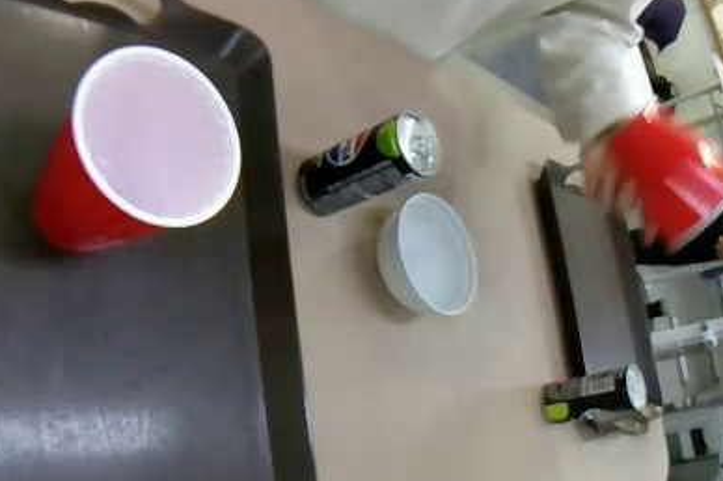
Q: Which half of the photo should I crop off to keep the tray located at x=107, y=399, right or left?
A: Right
Q: Is the tray located at x=107, y=399 more likely than the small white bowl located at x=425, y=248 to fit entirely within the robot hand?
A: No
Q: True or false: the tray located at x=107, y=399 is not larger than the small white bowl located at x=425, y=248 in real life?
A: False
Q: Suppose two grippers wait at opposite side edges of the image. Which one, right or left, has the longer reach to the red cup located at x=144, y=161?
A: Right
